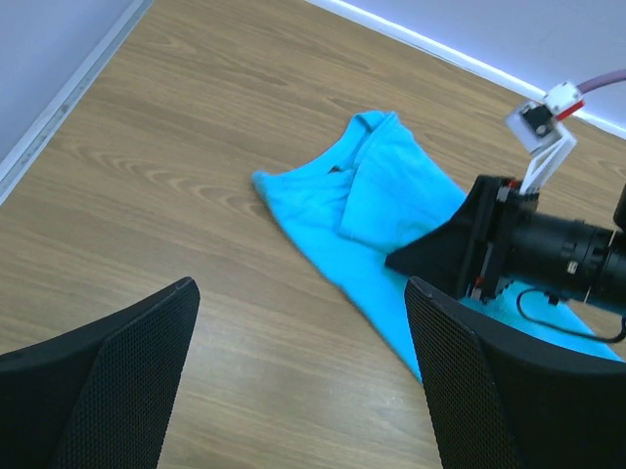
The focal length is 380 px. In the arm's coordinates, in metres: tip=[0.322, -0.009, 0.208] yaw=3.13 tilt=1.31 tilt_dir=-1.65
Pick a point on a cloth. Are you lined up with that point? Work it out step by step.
Cloth: at (375, 192)
Where the gripper would land if lowered straight down: (251, 354)
Offset right in the picture ≈ 0.117 m
Offset up in the picture ≈ 0.166 m
Picture right, in the arm's axes = (cos(yaw), sin(yaw)) = (cos(3.13), sin(3.13)) = (-1.000, 0.012)
Picture up, in the arm's axes = (-sin(yaw), cos(yaw)) = (-0.012, -1.000)
Move = offset right × picture right + offset up × picture up = 0.117 × (-1.000, 0.012) + 0.166 × (-0.012, -1.000) = (-0.119, -0.165) m
Goal = tip + move = (0.322, -0.009) + (-0.119, -0.165) = (0.203, -0.174) m
Distance to move = √((-0.119)² + (-0.165)²) = 0.203 m
Lined up (within 0.02 m)? 0.203 ≥ 0.02, so no
